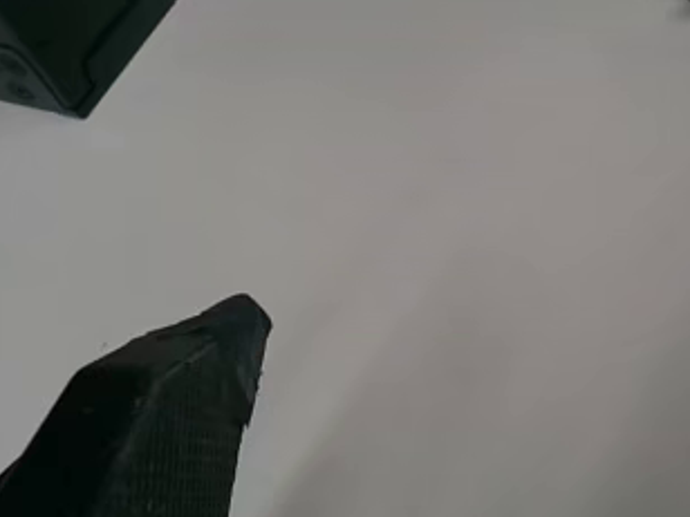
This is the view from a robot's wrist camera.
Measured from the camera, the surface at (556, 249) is 16.7cm away.
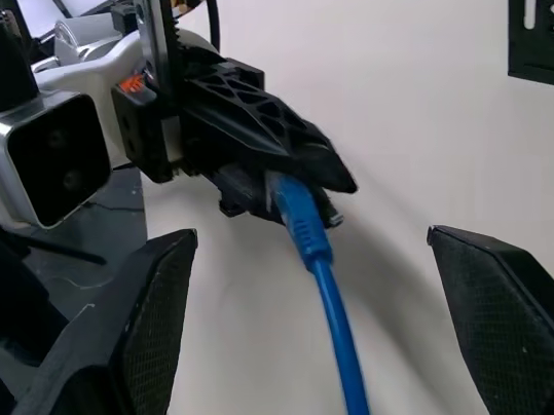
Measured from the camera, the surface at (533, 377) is 6.3cm away.
